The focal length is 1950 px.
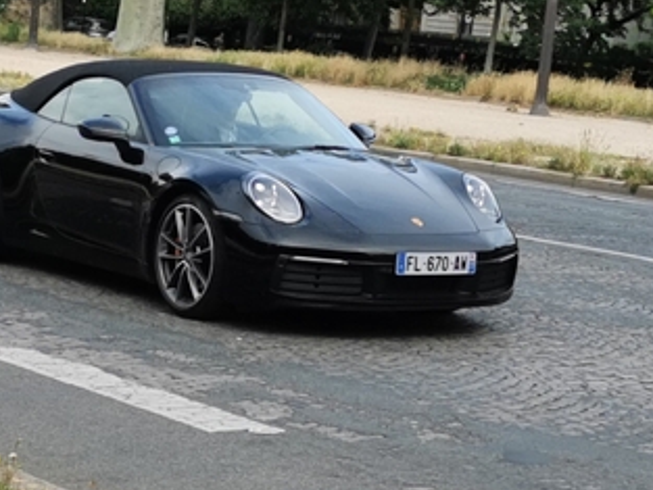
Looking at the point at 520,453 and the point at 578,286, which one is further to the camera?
the point at 578,286

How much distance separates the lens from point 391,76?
42.9m

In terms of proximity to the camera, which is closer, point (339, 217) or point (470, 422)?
point (470, 422)

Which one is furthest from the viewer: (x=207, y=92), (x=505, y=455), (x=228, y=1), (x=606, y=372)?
(x=228, y=1)

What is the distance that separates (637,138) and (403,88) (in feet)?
39.0

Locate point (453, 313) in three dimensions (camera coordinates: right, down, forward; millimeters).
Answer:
(726, 393, 11142)

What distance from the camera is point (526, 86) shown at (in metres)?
39.8

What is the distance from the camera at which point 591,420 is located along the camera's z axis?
27.2 ft

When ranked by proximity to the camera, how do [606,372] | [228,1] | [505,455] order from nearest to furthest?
1. [505,455]
2. [606,372]
3. [228,1]

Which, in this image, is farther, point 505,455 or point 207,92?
point 207,92

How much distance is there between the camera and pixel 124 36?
49.3 meters

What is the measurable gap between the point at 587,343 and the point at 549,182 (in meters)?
12.9

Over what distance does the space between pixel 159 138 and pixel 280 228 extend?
4.31ft

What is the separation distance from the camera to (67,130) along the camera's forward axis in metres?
11.3

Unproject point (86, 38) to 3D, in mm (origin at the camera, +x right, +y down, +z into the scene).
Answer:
(-6686, -5754, 54169)

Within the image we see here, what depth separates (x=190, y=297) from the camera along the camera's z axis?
10234mm

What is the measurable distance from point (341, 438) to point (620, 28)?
6491 cm

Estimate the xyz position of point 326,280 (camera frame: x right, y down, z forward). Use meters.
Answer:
(0.00, 0.18, 9.81)

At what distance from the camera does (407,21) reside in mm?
67534

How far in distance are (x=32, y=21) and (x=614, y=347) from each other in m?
41.5

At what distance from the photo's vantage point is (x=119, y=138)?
425 inches

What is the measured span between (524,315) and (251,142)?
6.08ft

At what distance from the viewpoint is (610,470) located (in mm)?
7298
